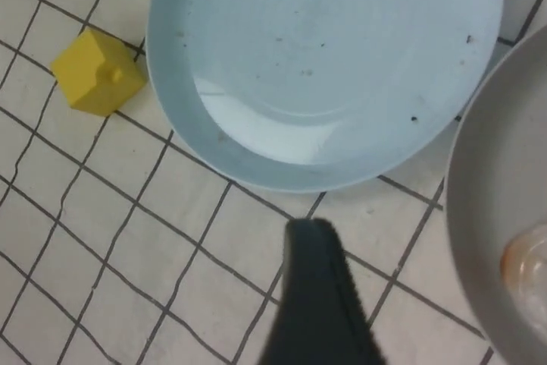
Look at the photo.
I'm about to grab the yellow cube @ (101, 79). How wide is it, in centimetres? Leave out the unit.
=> 4.8
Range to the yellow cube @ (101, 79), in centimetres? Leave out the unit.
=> 39.2
